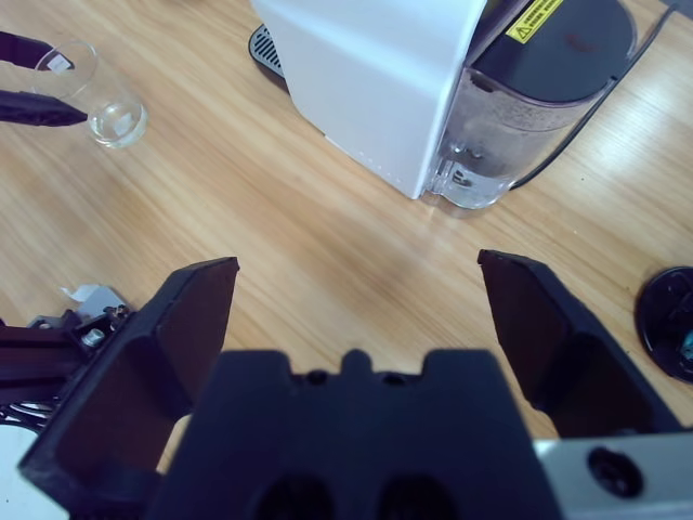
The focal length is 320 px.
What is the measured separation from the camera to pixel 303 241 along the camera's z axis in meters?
0.334

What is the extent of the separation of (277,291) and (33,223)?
299 mm

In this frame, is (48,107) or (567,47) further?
(48,107)

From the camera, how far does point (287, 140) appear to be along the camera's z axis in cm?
36.1

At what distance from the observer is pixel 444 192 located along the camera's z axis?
0.994 ft

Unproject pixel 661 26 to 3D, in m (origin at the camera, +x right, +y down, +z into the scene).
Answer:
(0.373, -0.304, 0.366)

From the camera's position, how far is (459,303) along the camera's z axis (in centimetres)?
31.2

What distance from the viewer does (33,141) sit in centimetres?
38.0

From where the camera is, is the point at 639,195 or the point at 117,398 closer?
the point at 117,398

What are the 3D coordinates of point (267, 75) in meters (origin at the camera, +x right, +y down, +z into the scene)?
(-0.104, -0.237, 0.381)

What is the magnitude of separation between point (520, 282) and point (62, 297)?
1.411ft

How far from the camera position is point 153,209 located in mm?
350

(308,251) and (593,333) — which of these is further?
(308,251)

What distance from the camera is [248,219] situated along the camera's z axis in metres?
0.342

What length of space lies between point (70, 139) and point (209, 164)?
0.183 m

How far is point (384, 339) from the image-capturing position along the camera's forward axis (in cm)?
30.8

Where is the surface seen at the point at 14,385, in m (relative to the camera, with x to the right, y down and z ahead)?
(-0.247, 0.080, 0.223)

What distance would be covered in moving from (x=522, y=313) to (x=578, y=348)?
21mm

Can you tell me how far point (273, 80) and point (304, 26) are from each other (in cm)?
16.4

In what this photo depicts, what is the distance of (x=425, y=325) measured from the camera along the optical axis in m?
0.309

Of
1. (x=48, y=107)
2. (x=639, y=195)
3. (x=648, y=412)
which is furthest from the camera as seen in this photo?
(x=639, y=195)

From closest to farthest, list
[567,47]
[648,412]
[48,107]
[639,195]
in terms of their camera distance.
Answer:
[648,412]
[567,47]
[48,107]
[639,195]

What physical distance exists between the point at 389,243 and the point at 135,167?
0.300 m
